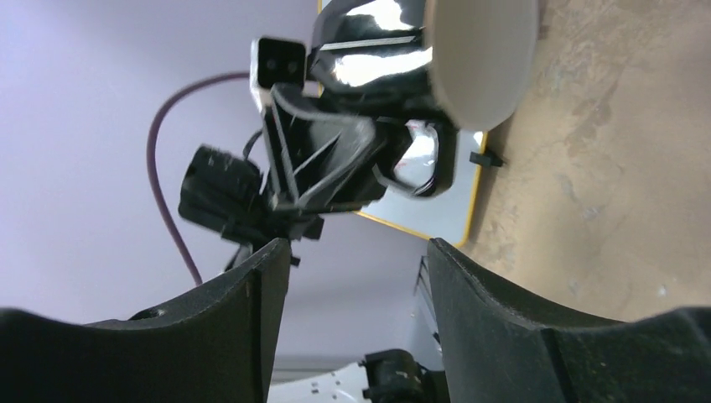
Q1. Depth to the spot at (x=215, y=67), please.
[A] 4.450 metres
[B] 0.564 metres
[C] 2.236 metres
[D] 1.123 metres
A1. [B] 0.564 metres

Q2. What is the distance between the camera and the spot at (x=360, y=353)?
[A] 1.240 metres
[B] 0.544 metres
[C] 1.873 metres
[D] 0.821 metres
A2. [D] 0.821 metres

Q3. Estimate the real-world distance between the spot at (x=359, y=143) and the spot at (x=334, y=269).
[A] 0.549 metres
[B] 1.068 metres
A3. [A] 0.549 metres

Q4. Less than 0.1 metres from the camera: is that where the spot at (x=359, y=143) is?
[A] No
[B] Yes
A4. [A] No

